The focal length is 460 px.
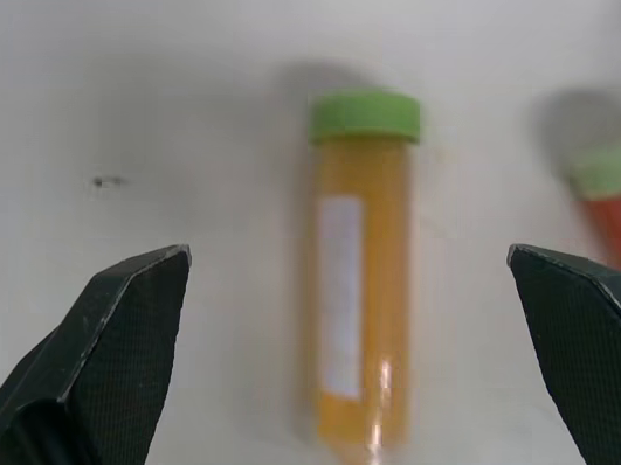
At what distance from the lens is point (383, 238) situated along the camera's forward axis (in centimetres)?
13.8

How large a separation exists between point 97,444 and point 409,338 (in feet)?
0.357

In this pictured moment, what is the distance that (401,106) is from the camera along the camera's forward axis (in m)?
0.136

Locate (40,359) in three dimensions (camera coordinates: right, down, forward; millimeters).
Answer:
(-36, 17, 61)

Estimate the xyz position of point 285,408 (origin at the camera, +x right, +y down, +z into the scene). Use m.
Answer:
(-0.008, 0.057, 0.150)

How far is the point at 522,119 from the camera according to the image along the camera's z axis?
153 mm

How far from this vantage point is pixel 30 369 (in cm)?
6.0

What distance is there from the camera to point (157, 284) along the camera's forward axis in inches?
3.26

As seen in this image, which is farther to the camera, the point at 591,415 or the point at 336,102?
the point at 336,102

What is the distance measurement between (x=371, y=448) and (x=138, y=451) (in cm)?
8.9

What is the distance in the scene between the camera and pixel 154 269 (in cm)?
8.3

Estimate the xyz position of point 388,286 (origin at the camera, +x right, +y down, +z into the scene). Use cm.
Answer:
(2.4, 1.6, 14.1)

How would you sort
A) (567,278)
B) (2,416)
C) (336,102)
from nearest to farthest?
1. (2,416)
2. (567,278)
3. (336,102)

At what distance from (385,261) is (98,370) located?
9.3cm

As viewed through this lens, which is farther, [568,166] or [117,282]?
[568,166]

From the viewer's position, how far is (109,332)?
0.065 metres

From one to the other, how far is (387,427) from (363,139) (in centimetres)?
8.8

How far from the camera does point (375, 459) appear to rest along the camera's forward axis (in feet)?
0.495

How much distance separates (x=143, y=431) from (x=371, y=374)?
0.079m

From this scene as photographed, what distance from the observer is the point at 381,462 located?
0.151m

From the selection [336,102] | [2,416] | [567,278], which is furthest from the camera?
[336,102]

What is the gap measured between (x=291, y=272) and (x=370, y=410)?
49 millimetres

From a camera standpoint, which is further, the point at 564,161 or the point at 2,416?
the point at 564,161
